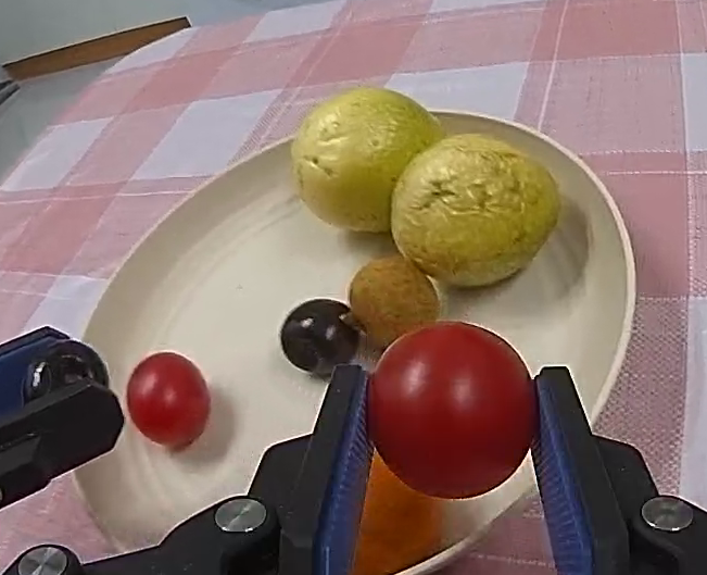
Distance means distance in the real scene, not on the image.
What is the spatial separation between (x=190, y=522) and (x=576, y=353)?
135 millimetres

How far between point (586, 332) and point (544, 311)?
0.064ft

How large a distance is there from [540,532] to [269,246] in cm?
16.2

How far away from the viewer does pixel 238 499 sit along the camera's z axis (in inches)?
3.41

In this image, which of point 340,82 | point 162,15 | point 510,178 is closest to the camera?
point 510,178

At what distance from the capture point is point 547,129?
271 millimetres

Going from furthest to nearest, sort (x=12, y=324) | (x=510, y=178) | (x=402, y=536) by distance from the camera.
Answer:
(x=12, y=324)
(x=510, y=178)
(x=402, y=536)

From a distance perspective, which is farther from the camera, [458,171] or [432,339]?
[458,171]

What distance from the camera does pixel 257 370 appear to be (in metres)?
0.23

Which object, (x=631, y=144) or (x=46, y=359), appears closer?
(x=46, y=359)

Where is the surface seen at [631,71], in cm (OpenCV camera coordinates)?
(12.8, -10.0, 27.9)

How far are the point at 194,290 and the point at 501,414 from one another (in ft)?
0.62

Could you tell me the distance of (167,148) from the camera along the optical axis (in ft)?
1.26

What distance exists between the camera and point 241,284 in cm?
26.6

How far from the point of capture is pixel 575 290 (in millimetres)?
201

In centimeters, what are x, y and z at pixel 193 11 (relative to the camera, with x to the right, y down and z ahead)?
(-43.0, -69.6, 158.1)

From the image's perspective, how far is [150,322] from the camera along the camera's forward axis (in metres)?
0.26

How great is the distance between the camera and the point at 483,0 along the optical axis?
1.232 ft

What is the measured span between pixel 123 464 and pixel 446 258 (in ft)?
0.42

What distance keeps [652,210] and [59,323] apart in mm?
268

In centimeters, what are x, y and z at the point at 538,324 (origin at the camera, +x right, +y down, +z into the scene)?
(5.7, 1.2, 20.2)

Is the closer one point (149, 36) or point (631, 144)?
point (631, 144)

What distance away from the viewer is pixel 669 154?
0.23 metres
